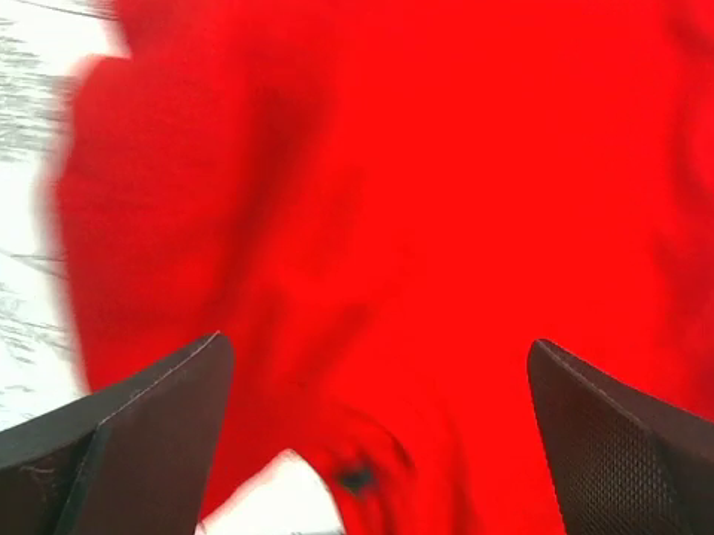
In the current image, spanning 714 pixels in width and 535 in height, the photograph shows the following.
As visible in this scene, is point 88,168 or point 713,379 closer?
point 88,168

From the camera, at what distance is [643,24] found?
0.277 m

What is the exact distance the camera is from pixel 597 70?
27.2 cm

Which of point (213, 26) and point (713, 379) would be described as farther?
point (713, 379)

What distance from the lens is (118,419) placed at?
0.301 feet

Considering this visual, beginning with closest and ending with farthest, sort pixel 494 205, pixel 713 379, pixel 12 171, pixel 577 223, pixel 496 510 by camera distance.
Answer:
pixel 12 171
pixel 494 205
pixel 577 223
pixel 496 510
pixel 713 379

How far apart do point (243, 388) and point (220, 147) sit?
0.096m

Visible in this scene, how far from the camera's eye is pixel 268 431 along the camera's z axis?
0.818 feet

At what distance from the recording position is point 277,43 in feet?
0.697

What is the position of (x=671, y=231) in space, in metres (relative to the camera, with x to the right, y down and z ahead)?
(0.175, -0.020, 0.317)

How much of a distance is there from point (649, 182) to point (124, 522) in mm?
297

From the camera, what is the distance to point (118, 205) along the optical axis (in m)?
0.205

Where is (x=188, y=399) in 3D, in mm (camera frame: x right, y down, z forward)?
(-35, 27, 121)

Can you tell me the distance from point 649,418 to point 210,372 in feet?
0.304

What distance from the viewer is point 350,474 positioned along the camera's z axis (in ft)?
0.889

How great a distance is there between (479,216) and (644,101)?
11.0cm

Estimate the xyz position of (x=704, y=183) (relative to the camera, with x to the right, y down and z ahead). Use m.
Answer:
(0.195, -0.047, 0.319)

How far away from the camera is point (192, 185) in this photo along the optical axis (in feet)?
0.696

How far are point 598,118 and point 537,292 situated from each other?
90 mm

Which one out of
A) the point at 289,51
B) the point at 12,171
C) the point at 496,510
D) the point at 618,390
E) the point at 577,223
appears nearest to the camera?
the point at 618,390

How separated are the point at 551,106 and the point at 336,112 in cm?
10.6

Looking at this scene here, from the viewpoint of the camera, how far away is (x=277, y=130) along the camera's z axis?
8.62 inches
